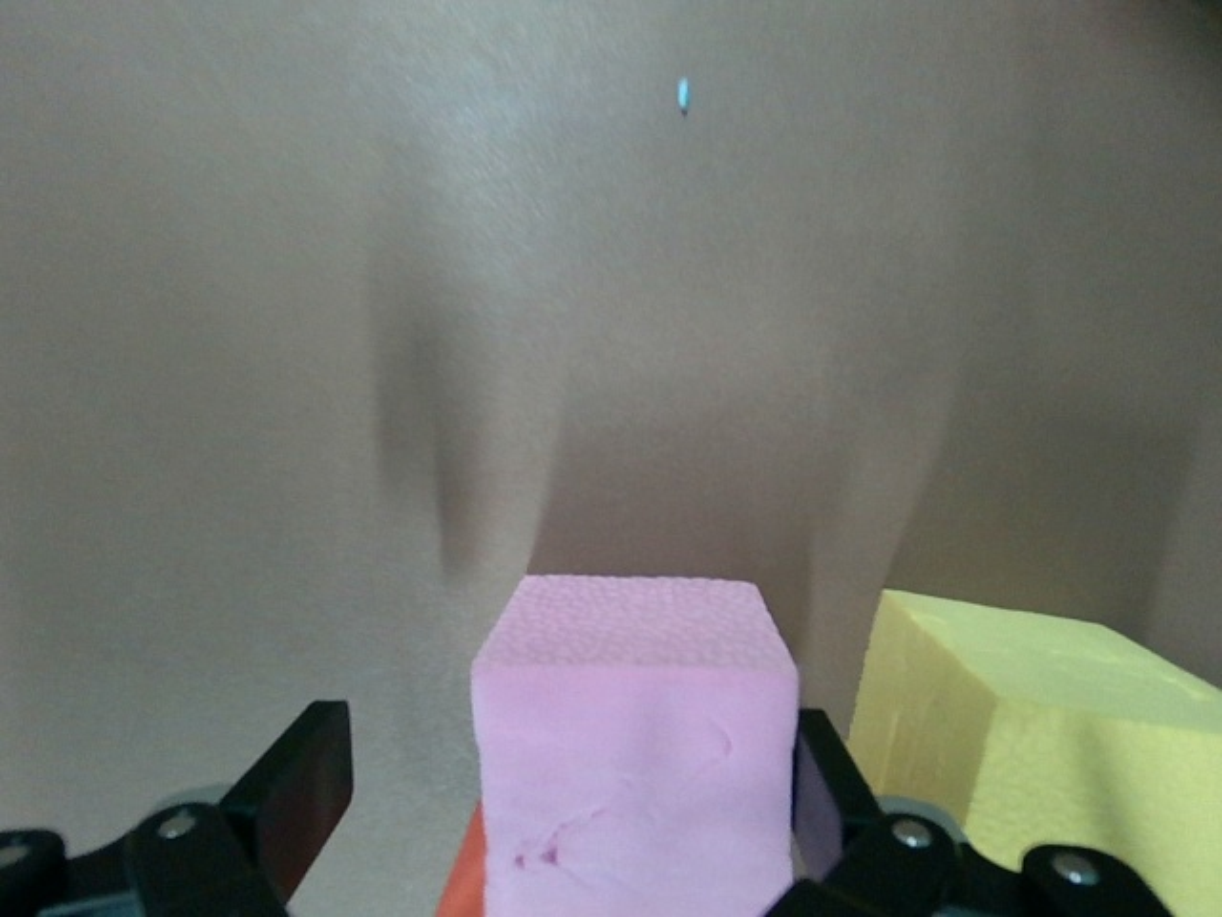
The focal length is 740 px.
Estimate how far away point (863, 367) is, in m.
0.179
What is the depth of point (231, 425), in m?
0.187
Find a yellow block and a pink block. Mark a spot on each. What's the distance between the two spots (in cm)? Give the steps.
Yellow block: pixel (1041, 726), depth ≈ 12.9 cm
Pink block: pixel (634, 702), depth ≈ 13.2 cm
Gap across the image ≈ 7.2 cm
Depth gap = 13.2 - 12.9 = 0.3 cm
Total distance = √(gap across the image² + depth gap²) = √(7.2² + 0.3²) = 7.2 cm
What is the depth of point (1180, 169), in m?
0.169
